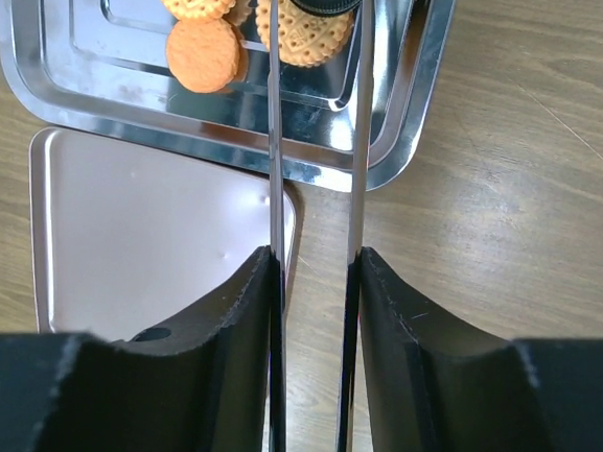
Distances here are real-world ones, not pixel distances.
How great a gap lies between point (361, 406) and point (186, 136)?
20.9 centimetres

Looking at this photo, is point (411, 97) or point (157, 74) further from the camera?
point (157, 74)

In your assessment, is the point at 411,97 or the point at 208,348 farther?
the point at 411,97

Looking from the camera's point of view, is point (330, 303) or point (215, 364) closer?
point (215, 364)

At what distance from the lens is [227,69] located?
0.23 meters

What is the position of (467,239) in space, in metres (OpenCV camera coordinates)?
(0.093, 0.008, 0.224)

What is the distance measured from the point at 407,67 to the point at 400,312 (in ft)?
0.51

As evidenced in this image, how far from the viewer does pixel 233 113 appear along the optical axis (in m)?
0.24

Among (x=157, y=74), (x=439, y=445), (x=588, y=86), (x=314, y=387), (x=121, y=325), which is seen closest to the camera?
(x=439, y=445)

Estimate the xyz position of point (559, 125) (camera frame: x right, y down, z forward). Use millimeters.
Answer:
(128, -50, 198)

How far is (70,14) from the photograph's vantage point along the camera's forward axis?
0.827 feet

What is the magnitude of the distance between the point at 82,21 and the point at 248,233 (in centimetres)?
16.3

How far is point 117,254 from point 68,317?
77 millimetres

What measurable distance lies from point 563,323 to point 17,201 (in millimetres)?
370

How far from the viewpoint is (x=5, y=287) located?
1.077 feet

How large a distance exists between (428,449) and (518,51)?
0.657 feet

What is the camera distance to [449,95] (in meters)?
0.21

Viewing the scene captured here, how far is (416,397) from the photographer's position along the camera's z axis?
0.06m

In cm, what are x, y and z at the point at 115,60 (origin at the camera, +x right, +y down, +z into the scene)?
(-11.3, -10.1, 25.2)

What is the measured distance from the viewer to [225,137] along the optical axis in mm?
244

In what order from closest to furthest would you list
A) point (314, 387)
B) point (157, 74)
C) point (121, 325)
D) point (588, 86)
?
point (588, 86), point (157, 74), point (314, 387), point (121, 325)

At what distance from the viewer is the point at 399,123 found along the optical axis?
210 millimetres

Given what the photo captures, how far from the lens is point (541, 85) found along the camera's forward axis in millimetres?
195
